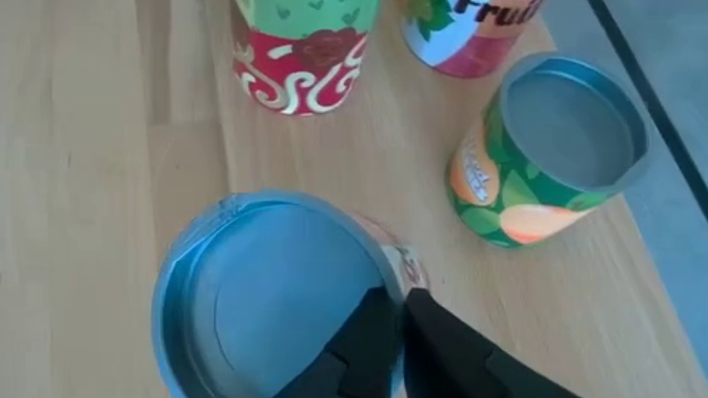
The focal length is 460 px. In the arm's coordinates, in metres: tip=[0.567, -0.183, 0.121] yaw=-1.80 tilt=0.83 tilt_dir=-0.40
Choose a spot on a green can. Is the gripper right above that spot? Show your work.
Green can: at (548, 156)
Going straight down, the gripper lands at: (325, 393)
Offset right in the image ≈ 0.069 m
Offset up in the image ≈ 0.073 m
Image right, in the arm's axes = (cos(yaw), sin(yaw)) = (cos(-1.80), sin(-1.80)) = (-0.227, -0.974)
Image up, in the arm's axes = (-sin(yaw), cos(yaw)) = (0.974, -0.227)
Move = offset right × image right + offset up × image up = 0.069 × (-0.227, -0.974) + 0.073 × (0.974, -0.227) = (0.055, -0.084) m
Target = tip + move = (0.567, -0.183) + (0.055, -0.084) = (0.622, -0.267) m
Distance to move = √(0.055² + (-0.084)²) = 0.100 m
Lined up (within 0.02 m)? 0.100 ≥ 0.02, so no
